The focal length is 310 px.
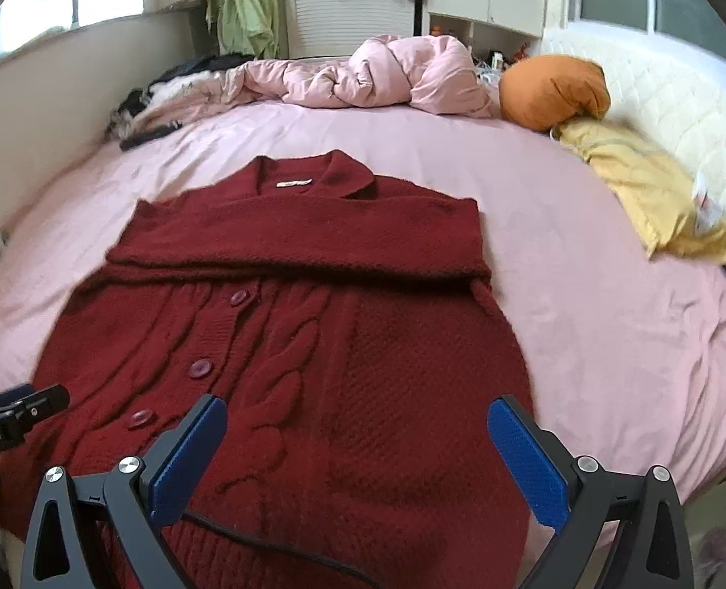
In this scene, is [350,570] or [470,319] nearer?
[350,570]

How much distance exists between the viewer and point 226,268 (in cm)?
30.2

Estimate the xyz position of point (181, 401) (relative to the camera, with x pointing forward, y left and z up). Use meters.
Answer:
(0.196, 0.137, -0.079)

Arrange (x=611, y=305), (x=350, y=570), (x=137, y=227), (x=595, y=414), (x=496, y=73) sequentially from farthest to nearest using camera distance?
(x=496, y=73) → (x=137, y=227) → (x=611, y=305) → (x=595, y=414) → (x=350, y=570)

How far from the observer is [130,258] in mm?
307

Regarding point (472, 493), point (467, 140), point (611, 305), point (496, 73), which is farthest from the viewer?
point (496, 73)

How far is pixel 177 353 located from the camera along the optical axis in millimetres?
228

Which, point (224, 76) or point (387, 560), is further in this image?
point (224, 76)

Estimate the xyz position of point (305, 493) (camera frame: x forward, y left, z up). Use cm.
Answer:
(15.6, 3.4, -11.8)

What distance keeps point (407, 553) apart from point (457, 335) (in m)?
0.173

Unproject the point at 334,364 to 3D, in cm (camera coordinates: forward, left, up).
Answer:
(22.5, 2.1, -5.1)

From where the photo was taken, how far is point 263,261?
294 mm

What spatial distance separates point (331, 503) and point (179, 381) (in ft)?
0.484

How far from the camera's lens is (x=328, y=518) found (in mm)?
146

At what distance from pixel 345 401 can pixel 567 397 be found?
0.184m

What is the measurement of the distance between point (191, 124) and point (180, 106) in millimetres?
119

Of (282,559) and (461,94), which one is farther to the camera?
(461,94)

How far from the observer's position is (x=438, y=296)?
0.924 feet

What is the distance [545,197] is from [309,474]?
524 mm

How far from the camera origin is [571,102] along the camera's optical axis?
1.903 ft

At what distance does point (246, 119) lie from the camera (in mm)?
749

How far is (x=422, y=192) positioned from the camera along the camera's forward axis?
0.407m

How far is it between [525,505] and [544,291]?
8.77 inches
